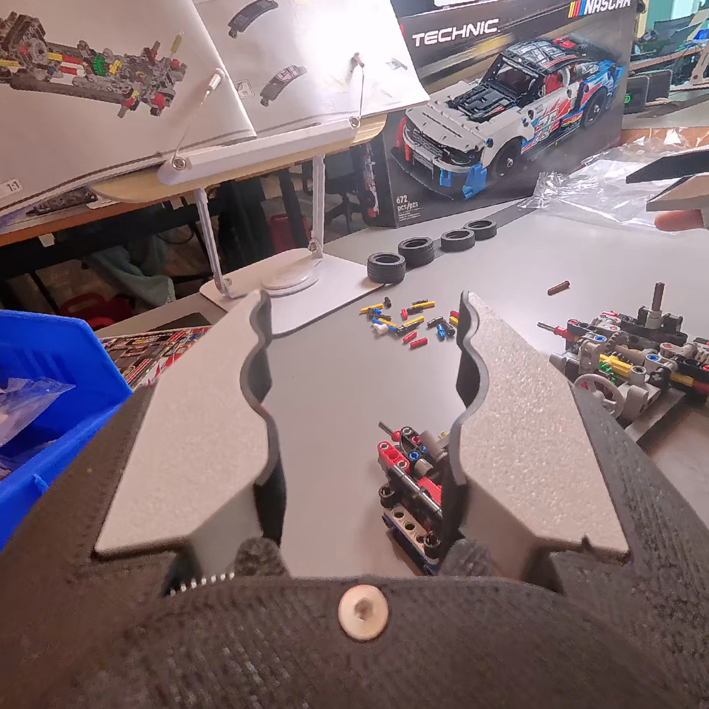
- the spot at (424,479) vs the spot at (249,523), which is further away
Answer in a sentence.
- Of the pair the spot at (424,479) and the spot at (249,523), the one farther out is the spot at (424,479).
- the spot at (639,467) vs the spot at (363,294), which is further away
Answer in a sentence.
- Of the pair the spot at (639,467) and the spot at (363,294), the one farther out is the spot at (363,294).
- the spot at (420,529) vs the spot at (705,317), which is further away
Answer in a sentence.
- Of the pair the spot at (420,529) and the spot at (705,317), the one farther out is the spot at (705,317).
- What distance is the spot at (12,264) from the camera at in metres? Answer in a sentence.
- The spot at (12,264) sits 1.362 m from the camera.
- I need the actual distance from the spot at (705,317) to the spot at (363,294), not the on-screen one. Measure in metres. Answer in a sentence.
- The actual distance between the spot at (705,317) and the spot at (363,294) is close to 0.296 m.
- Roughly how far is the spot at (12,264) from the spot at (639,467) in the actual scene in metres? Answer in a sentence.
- The distance of the spot at (12,264) from the spot at (639,467) is about 1.768 m.
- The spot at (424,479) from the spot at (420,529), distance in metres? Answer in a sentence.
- From the spot at (424,479) to the spot at (420,529) it is 0.022 m.
